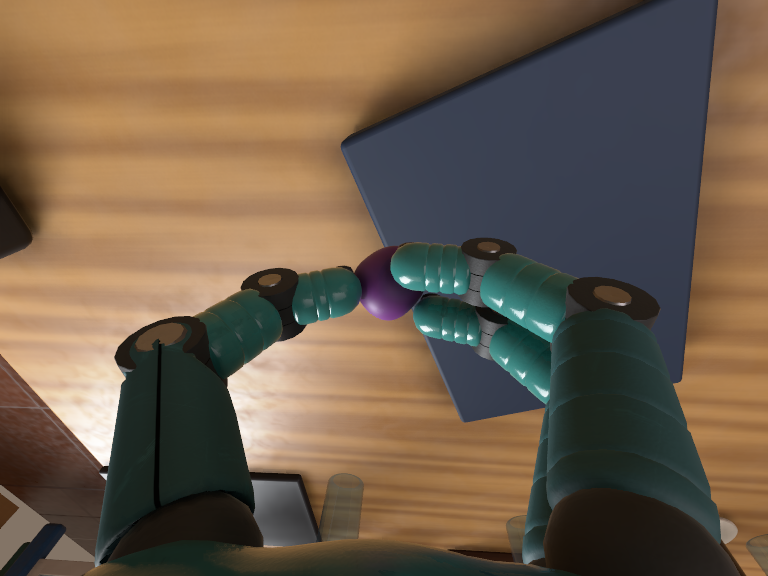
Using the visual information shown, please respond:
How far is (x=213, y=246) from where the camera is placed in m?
0.303

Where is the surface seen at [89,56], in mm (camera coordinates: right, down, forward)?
(-208, -164, 228)

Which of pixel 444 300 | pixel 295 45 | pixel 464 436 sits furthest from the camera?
pixel 464 436

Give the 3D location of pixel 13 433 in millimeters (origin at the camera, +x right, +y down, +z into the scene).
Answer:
(-2228, 875, 1934)

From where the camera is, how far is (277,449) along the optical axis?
1.579 ft

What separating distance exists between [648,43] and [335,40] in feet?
0.606

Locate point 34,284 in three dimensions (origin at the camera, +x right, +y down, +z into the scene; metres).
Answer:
(-0.370, -0.004, 0.341)

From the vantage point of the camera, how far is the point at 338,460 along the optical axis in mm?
487

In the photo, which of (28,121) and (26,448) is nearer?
(28,121)

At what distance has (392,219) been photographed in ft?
0.793

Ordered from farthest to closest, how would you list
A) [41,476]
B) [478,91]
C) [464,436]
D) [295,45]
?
[41,476], [464,436], [295,45], [478,91]

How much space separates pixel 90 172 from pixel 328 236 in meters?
0.206

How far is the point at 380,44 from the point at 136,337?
227 millimetres

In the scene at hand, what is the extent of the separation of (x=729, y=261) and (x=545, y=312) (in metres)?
0.333

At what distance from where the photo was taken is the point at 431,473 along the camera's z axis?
0.491 m

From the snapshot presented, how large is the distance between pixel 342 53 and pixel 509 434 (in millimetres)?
456

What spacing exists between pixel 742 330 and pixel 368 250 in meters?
0.377

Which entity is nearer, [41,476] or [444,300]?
[444,300]

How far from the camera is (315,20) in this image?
0.687 ft

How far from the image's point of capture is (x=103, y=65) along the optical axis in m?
0.230

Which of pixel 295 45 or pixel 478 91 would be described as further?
pixel 295 45

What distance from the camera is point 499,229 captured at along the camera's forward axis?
0.241 m

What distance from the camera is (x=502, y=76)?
191 mm
